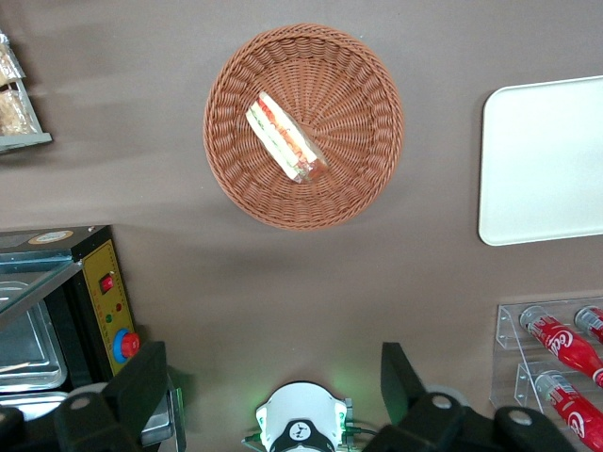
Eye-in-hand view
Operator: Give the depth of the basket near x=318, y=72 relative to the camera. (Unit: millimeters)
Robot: It's roughly 545 mm from the lens.
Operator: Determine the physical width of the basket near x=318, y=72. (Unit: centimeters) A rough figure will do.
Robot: 29 cm, roughly.
